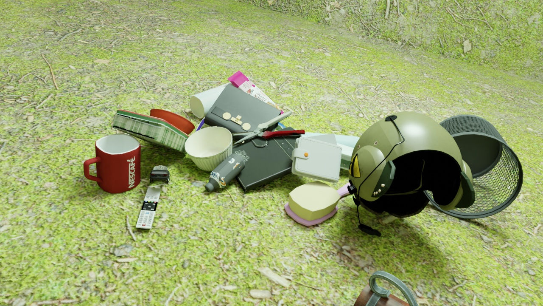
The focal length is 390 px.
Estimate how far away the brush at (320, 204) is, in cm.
90.6
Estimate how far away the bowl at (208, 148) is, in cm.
94.2
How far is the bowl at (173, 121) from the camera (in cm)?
101.6
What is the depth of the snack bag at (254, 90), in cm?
121.3
